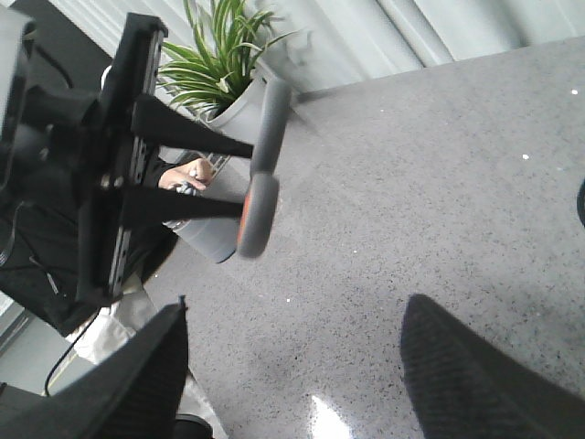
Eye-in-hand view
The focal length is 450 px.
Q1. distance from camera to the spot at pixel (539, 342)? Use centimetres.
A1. The spot at pixel (539, 342) appears at a camera distance of 34.7 centimetres.

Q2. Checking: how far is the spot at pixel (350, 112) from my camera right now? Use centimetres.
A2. The spot at pixel (350, 112) is at a depth of 88.7 centimetres.

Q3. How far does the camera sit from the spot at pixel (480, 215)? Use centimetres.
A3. The depth at the spot at pixel (480, 215) is 47.2 centimetres.

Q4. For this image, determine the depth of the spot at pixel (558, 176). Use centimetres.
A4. The distance from the camera to the spot at pixel (558, 176) is 43.7 centimetres.

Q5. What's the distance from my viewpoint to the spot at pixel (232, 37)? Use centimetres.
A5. The distance between the lens and the spot at pixel (232, 37) is 94.0 centimetres.

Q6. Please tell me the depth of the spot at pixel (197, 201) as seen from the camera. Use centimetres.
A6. Relative to the camera, the spot at pixel (197, 201) sits at a depth of 23.9 centimetres.

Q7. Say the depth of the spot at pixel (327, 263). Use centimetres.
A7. Measured from the camera, the spot at pixel (327, 263) is 60.4 centimetres away.

